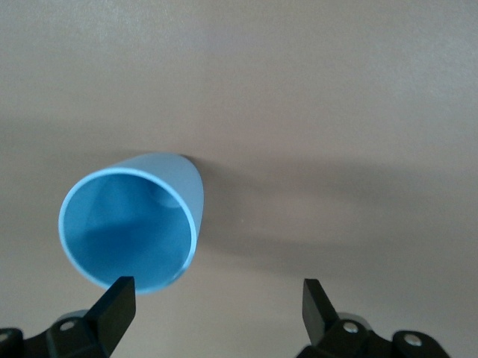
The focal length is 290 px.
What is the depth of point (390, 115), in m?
0.243
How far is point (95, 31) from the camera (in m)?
0.226
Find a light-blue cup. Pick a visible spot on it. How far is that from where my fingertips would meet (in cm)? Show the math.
Where the fingertips would meet: pixel (221, 285), depth ≈ 16.4 cm
Light-blue cup: pixel (130, 218), depth ≈ 23.4 cm
Forward = object depth − fingertip depth = 23.4 − 16.4 = 7.0 cm
Right of the fingertips ≈ -7.9 cm
Down from the fingertips ≈ -2.9 cm
Straight-line distance = √(forward² + right² + down²) = √(7.0² + (-7.9)² + (-2.9)²) = 10.9 cm
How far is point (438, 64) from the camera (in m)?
0.231
